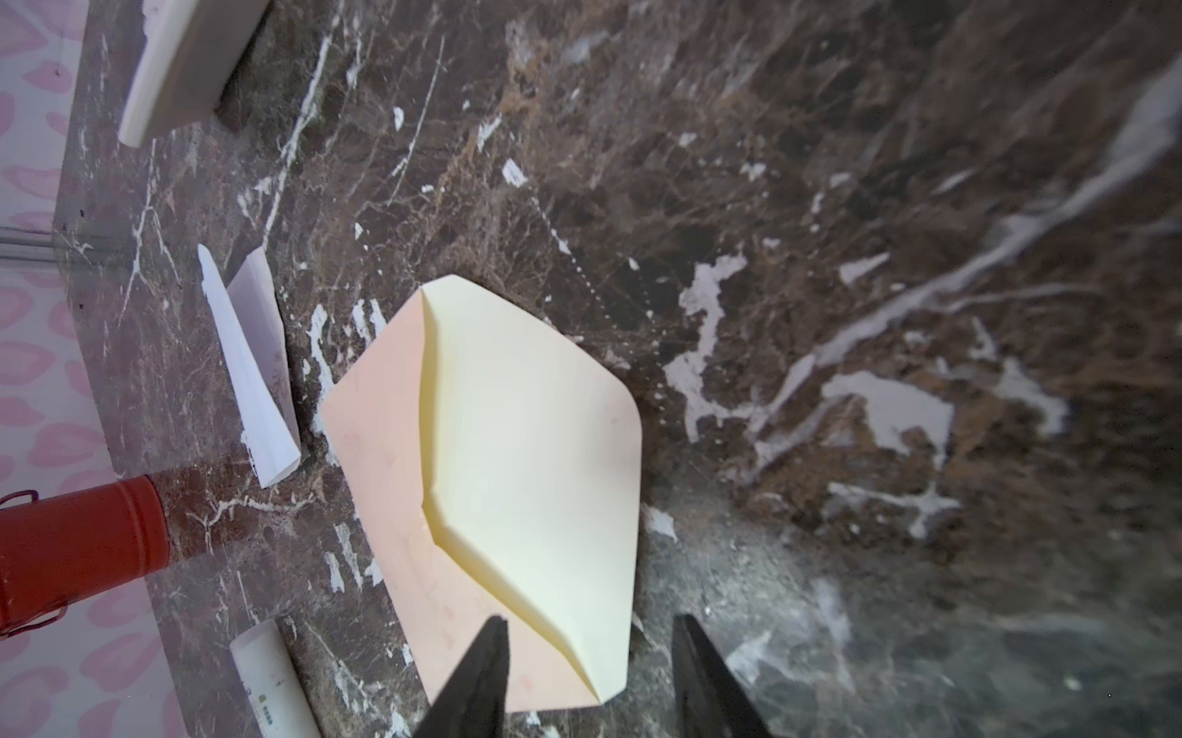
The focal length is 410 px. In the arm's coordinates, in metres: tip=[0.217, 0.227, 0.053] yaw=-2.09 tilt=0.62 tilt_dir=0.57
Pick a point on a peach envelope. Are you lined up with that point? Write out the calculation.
Peach envelope: at (482, 426)
Spot straight below the gripper: (658, 514)
Offset right in the picture ≈ -0.074 m
Offset up in the picture ≈ 0.015 m
Picture right, in the arm's axes = (cos(yaw), sin(yaw)) = (cos(-2.09), sin(-2.09)) = (-0.496, -0.868)
Picture up, in the arm's axes = (-sin(yaw), cos(yaw)) = (0.868, -0.496)
Move = offset right × picture right + offset up × picture up = -0.074 × (-0.496, -0.868) + 0.015 × (0.868, -0.496) = (0.050, 0.057) m
Goal = tip + move = (0.217, 0.227) + (0.050, 0.057) = (0.267, 0.284) m
Length of the move = √(0.050² + 0.057²) = 0.076 m
Lined up (within 0.02 m)? 0.076 ≥ 0.02, so no
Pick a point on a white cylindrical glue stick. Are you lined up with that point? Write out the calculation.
White cylindrical glue stick: at (277, 698)
Spot straight below the gripper: (658, 514)
Offset right in the picture ≈ -0.242 m
Offset up in the picture ≈ -0.175 m
Picture right, in the arm's axes = (cos(yaw), sin(yaw)) = (cos(-2.09), sin(-2.09)) = (-0.496, -0.868)
Picture up, in the arm's axes = (-sin(yaw), cos(yaw)) = (0.868, -0.496)
Move = offset right × picture right + offset up × picture up = -0.242 × (-0.496, -0.868) + (-0.175) × (0.868, -0.496) = (-0.032, 0.297) m
Goal = tip + move = (0.217, 0.227) + (-0.032, 0.297) = (0.185, 0.524) m
Length of the move = √((-0.032)² + 0.297²) = 0.299 m
Lined up (within 0.02 m)? 0.299 ≥ 0.02, so no
